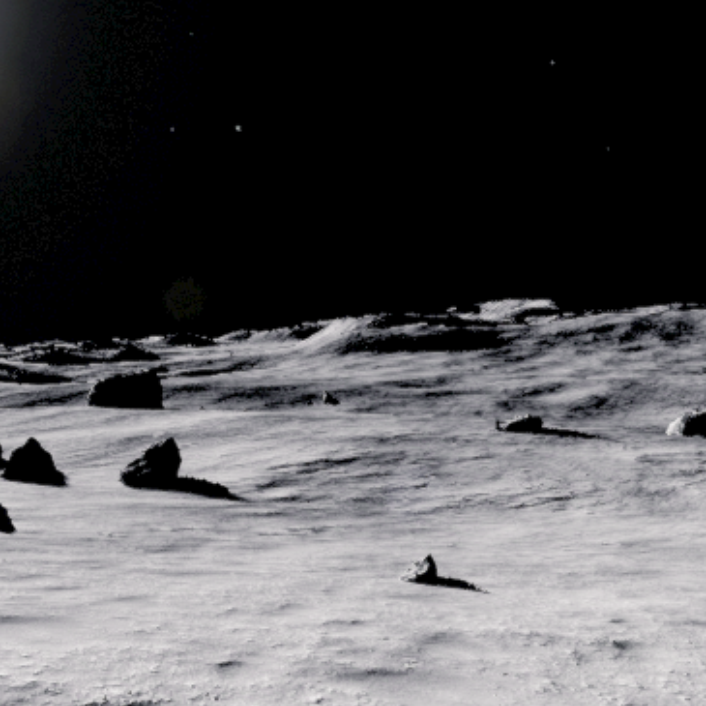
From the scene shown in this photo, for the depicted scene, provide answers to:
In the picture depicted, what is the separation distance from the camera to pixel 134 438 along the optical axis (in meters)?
49.8

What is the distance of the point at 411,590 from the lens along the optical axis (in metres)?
10.2

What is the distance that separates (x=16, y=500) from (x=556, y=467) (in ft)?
78.2

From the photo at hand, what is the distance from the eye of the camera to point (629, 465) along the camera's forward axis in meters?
31.3

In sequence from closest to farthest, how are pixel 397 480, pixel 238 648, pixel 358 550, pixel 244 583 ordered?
1. pixel 238 648
2. pixel 244 583
3. pixel 358 550
4. pixel 397 480

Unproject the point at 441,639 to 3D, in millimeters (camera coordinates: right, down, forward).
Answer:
(1003, 3399, 7227)

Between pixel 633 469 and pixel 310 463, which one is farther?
pixel 310 463

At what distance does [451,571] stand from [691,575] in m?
4.75

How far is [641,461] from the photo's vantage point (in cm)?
3271

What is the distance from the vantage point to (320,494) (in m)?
25.0

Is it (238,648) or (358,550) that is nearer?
(238,648)

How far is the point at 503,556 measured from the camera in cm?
1483

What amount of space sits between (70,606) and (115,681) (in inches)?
115

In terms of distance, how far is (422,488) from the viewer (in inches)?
1033

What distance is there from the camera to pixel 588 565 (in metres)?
13.9

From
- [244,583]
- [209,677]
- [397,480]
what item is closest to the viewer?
[209,677]

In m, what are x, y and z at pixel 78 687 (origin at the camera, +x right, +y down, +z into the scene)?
(-2.20, 2.70, 4.58)

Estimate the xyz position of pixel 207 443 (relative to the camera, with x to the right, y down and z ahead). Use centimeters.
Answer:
(-1051, 678, 4293)

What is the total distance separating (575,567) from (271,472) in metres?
19.1

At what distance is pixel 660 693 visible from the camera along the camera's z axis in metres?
5.88

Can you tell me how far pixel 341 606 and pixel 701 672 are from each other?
165 inches

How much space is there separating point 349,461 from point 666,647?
87.1 ft

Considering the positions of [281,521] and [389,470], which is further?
[389,470]
